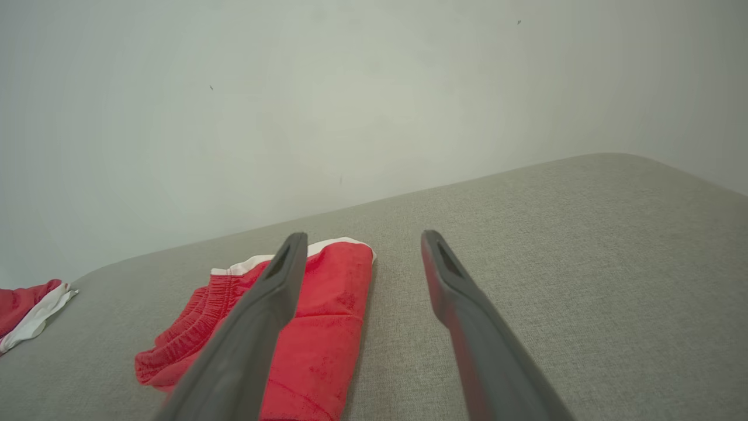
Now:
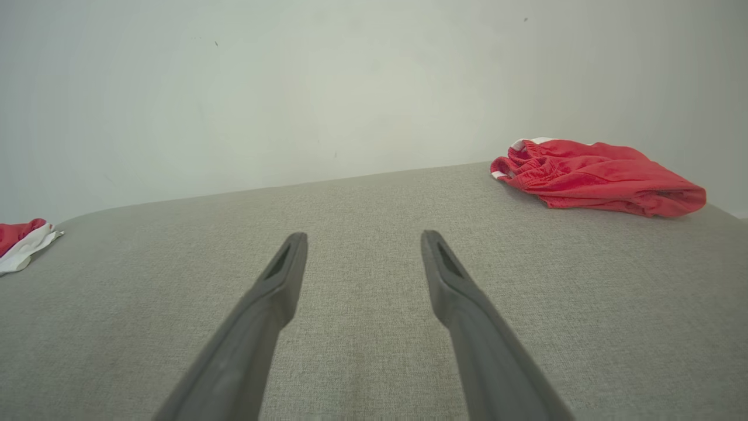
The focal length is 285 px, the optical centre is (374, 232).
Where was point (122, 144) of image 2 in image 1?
[130, 194]
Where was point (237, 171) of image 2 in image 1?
[243, 208]
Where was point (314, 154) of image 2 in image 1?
[316, 183]
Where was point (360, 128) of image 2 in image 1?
[359, 152]
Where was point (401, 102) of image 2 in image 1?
[397, 122]
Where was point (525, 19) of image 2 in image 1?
[514, 21]
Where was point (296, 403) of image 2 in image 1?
out of view
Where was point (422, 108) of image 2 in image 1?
[419, 125]
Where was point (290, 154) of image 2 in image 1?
[293, 186]
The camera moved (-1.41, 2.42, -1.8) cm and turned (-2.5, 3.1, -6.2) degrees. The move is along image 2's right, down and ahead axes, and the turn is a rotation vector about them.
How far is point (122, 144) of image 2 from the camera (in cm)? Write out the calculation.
Match in image 1: (130, 194)
Lens distortion: too large to triangulate
Estimated depth: about 64.9 cm
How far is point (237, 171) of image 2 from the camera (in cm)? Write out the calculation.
Match in image 1: (243, 208)
Lens distortion: small
With the camera's turn undone = (243, 208) rotated by (2.5, -3.1, 6.2) degrees = (227, 179)
Parallax in x = 227 - 237 = -10 px
Pixels from centre = 227 - 374 = -147 px
Depth = (focal length * move right - pixels from centre * move ahead) / parallax = (285 * (-1.41) - (-147) * (-1.8)) / (-10) = (-401.85 - 264.6) / (-10) = -666.45 / (-10) = 66.6 cm
